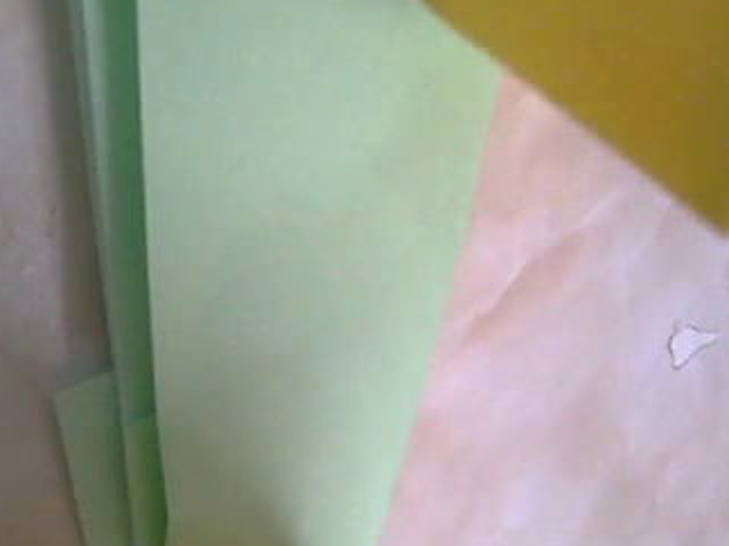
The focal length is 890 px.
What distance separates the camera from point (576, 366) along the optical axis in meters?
0.121

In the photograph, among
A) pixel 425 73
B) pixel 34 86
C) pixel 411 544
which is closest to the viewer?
pixel 34 86

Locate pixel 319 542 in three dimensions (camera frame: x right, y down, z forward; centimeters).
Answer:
(-0.5, 2.8, 9.2)

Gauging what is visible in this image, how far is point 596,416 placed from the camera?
0.128 meters

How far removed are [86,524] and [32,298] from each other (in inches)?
0.82

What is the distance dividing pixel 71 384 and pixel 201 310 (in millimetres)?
12

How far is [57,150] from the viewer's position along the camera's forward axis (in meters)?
0.062

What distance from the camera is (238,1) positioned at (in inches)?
2.67

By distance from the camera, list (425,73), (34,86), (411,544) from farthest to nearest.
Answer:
(411,544)
(425,73)
(34,86)

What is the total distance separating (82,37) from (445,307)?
0.166ft

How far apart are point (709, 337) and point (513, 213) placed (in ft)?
0.206

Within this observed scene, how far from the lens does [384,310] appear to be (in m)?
0.089

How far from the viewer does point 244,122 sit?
7.1cm

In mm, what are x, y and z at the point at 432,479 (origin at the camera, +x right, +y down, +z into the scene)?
(8, 24, 104)

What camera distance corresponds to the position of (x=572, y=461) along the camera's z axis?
0.416 feet

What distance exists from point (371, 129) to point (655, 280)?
6.5cm

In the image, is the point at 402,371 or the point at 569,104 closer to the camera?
the point at 569,104

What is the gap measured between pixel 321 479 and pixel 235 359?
1.9cm

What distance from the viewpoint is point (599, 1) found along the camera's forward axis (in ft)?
0.210

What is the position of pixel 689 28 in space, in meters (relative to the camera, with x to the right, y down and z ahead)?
(0.021, -0.016, 0.060)

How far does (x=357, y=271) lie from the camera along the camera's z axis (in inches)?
3.34

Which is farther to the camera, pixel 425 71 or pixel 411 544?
pixel 411 544

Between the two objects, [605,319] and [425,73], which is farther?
[605,319]
